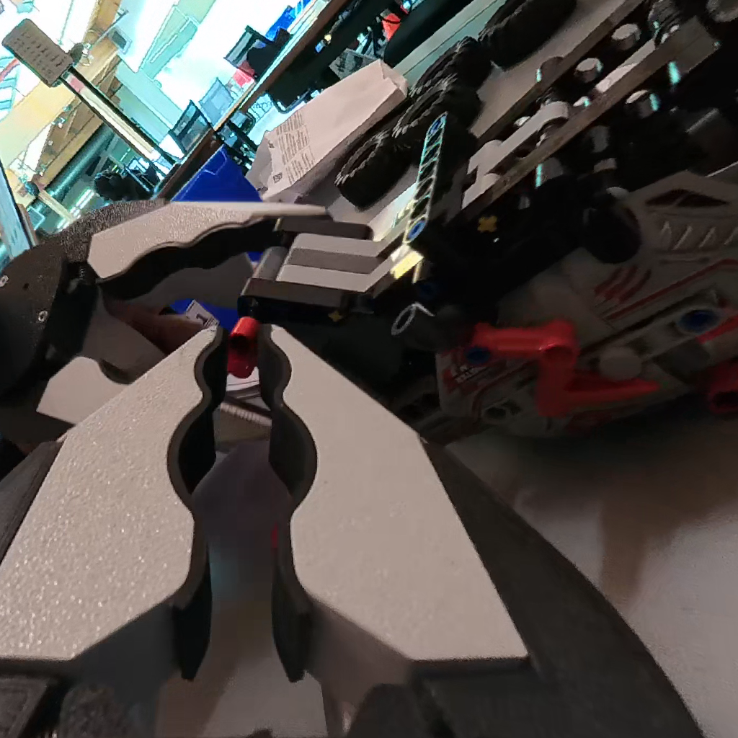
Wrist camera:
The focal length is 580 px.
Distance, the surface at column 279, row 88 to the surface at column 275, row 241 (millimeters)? Close to 2324 mm.
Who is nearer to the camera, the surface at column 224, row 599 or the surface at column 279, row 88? The surface at column 224, row 599, I think.
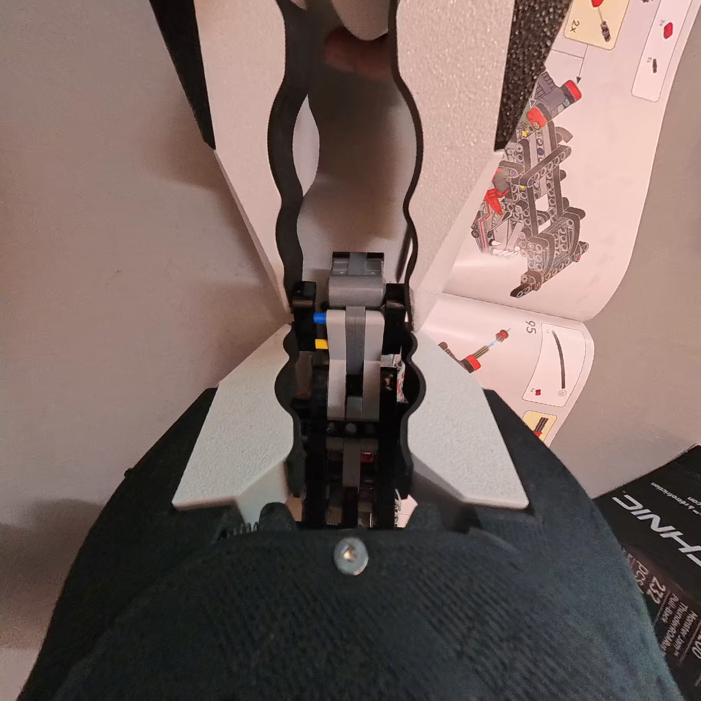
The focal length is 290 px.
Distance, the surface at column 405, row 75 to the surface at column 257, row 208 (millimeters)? Close to 56 mm.
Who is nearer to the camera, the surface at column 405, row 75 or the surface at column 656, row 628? The surface at column 405, row 75, I think.
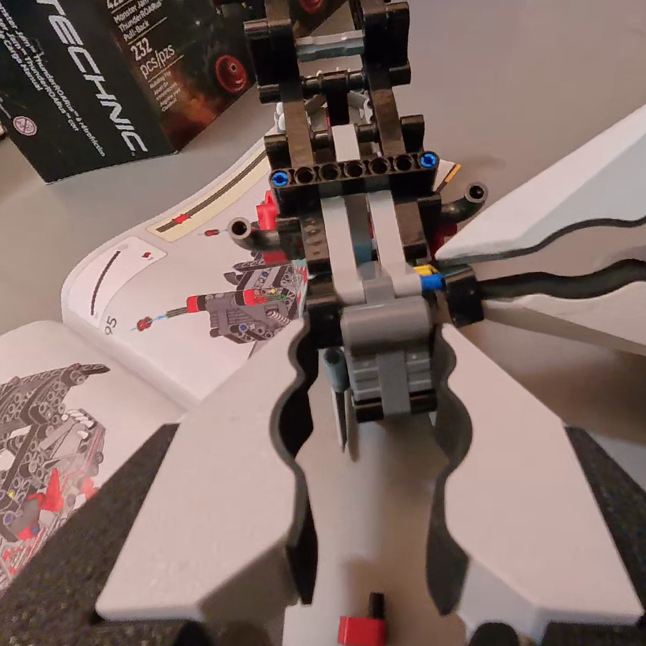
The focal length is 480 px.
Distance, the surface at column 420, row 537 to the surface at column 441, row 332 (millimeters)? Close to 82 mm.
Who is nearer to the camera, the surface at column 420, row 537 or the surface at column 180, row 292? The surface at column 420, row 537, I think.
